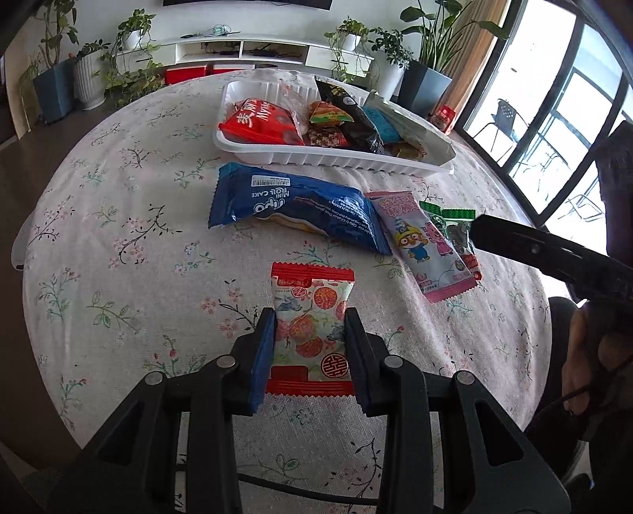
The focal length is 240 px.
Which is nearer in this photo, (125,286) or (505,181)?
(125,286)

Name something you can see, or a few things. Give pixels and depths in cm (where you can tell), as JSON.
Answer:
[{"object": "small red-and-white printed snack packet", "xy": [311, 316], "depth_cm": 11.4}, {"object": "blue foil cake wrapper", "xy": [292, 206], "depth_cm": 16.0}, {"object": "white ribbed plastic tray", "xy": [340, 160]}, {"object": "floral tablecloth", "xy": [118, 277], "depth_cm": 12.7}]

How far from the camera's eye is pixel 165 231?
0.16 meters

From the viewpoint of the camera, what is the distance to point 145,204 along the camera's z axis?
16.4 cm

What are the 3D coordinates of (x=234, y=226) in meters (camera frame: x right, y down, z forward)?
(-0.053, -0.020, 0.172)

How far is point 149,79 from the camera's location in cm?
114.8

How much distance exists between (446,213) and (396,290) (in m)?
0.10

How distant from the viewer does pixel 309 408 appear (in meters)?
0.11

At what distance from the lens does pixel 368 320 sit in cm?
15.0

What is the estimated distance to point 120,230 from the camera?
14.6cm

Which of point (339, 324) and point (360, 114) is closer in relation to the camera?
point (339, 324)

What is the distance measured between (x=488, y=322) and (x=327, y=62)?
2001 mm

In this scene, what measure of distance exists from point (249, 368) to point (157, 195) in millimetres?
168

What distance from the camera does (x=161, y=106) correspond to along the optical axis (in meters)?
0.27

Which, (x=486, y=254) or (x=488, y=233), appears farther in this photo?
(x=486, y=254)

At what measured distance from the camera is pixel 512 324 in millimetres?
171

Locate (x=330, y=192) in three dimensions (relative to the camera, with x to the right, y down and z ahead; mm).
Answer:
(15, -42, 163)

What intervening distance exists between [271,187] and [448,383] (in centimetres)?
14.2
